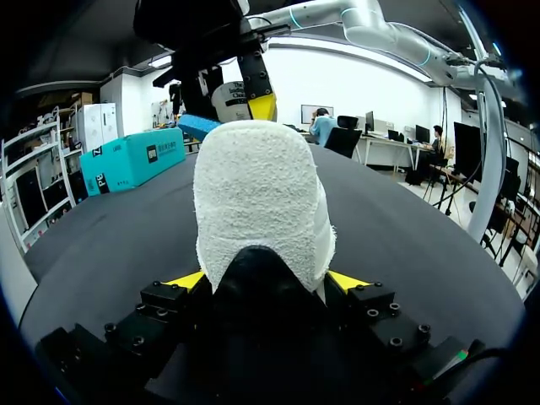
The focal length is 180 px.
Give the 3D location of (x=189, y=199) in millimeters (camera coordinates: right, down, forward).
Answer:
(-144, -13, 302)

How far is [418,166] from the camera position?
2748 millimetres

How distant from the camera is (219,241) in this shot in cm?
7.5

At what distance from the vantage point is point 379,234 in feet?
0.595

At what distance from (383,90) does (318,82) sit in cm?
152.6

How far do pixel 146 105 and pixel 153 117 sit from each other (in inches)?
15.61

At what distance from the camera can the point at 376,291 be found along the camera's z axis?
0.062 m

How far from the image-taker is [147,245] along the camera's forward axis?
179mm

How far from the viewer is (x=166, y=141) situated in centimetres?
57.3

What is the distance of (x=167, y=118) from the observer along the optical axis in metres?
2.831

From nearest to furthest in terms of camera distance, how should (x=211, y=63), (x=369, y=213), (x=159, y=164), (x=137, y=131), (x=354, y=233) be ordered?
(x=211, y=63) → (x=354, y=233) → (x=369, y=213) → (x=159, y=164) → (x=137, y=131)

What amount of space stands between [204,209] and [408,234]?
0.230 meters

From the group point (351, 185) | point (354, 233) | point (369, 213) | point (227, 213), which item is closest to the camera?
point (227, 213)

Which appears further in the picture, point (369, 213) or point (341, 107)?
point (341, 107)

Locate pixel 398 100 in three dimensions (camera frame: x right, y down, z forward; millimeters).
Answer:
(2911, -2375, 2649)

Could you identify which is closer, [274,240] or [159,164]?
[274,240]

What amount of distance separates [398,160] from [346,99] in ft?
6.151

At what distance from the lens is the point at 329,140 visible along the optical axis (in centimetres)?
197.0

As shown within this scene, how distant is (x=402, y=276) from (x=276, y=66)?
3515mm

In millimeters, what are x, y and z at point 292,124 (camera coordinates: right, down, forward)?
(427, -1479, 2940)

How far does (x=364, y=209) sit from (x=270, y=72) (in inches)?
131.17

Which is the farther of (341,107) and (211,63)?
(341,107)

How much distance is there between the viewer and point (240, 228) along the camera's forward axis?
72 mm
